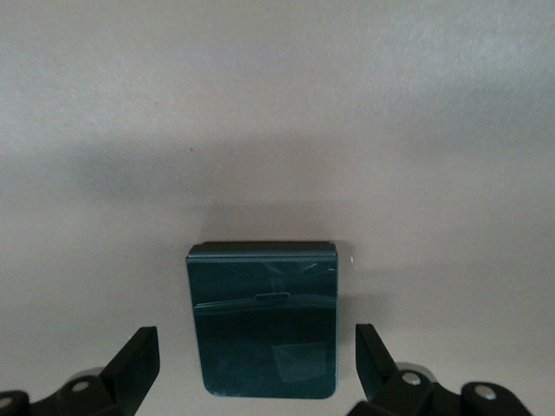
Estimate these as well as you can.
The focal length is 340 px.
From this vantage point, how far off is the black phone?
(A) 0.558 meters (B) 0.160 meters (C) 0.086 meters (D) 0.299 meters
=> B
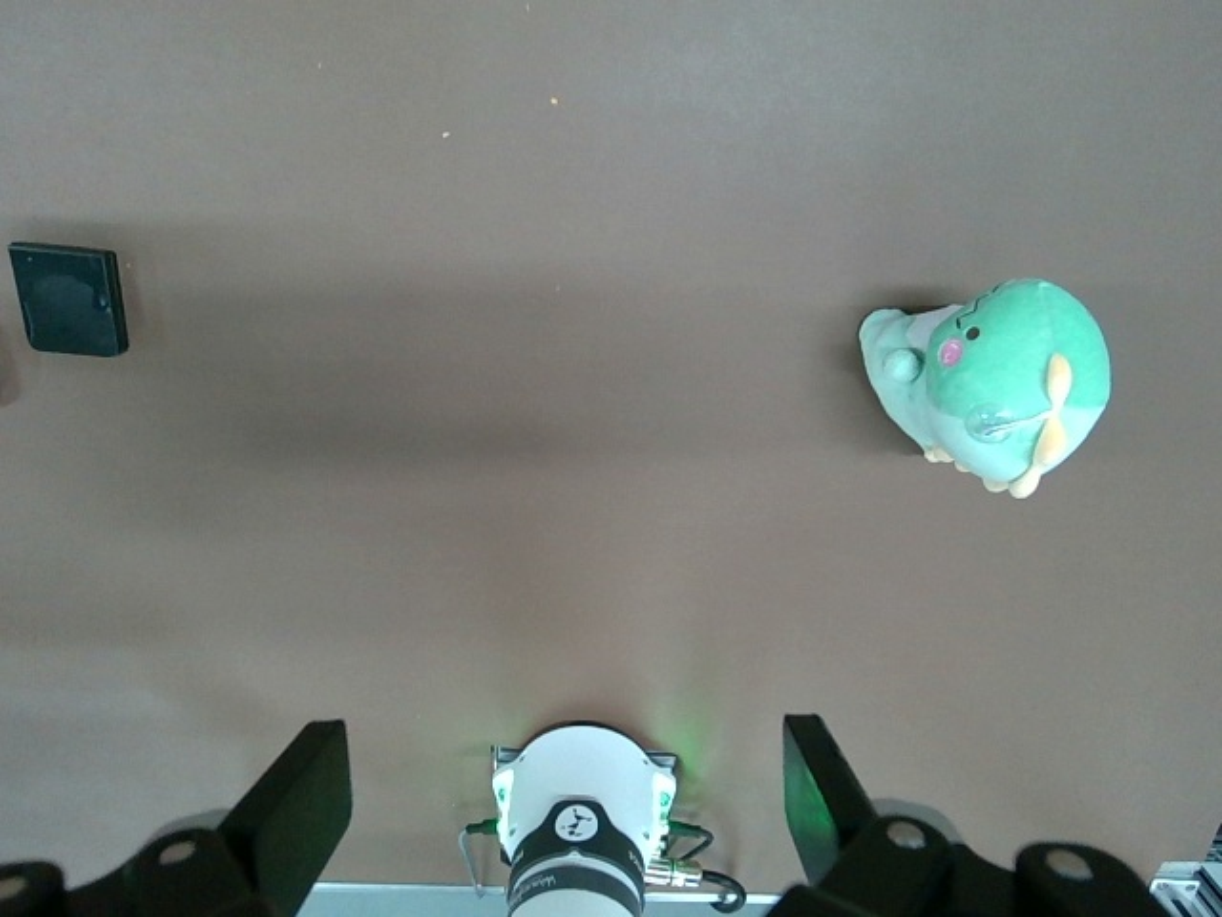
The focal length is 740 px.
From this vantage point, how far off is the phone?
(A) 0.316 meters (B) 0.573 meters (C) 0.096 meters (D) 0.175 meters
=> B
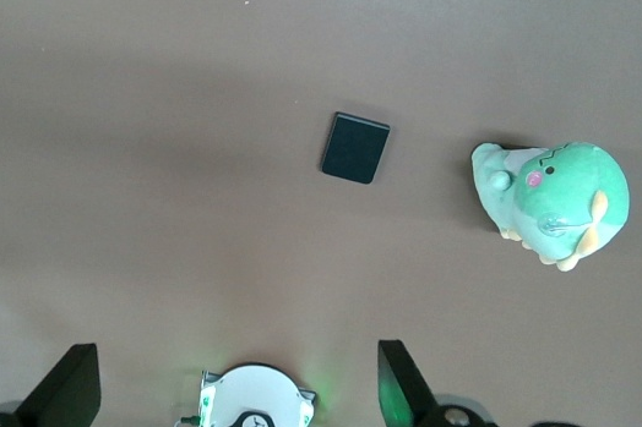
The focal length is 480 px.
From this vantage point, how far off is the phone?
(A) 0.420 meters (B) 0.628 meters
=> B
